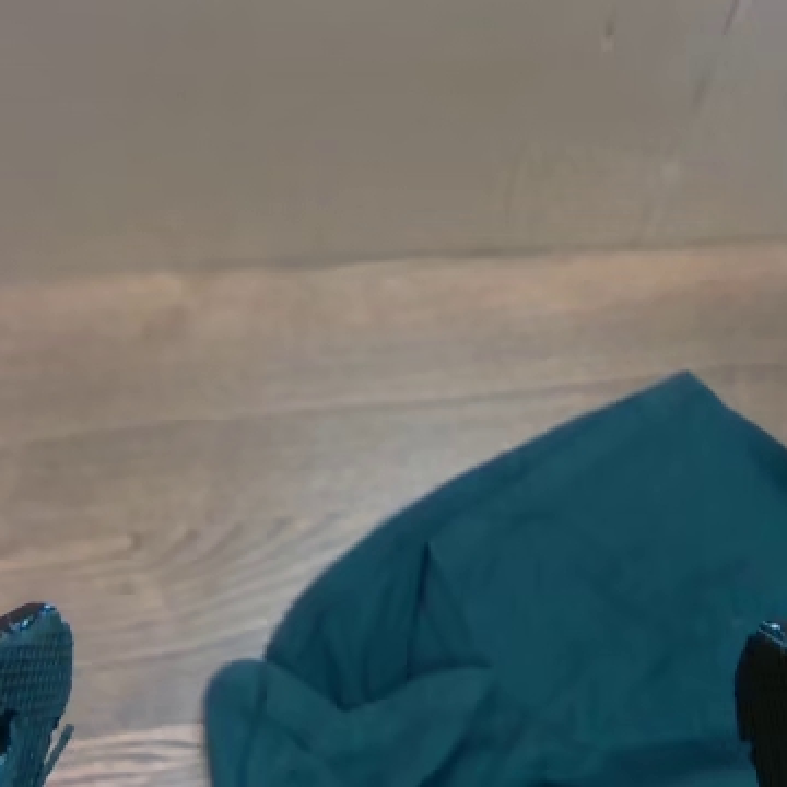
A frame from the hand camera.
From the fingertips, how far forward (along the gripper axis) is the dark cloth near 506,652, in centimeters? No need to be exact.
approx. 25 centimeters
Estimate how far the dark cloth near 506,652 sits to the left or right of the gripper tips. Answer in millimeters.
right: 60 millimeters
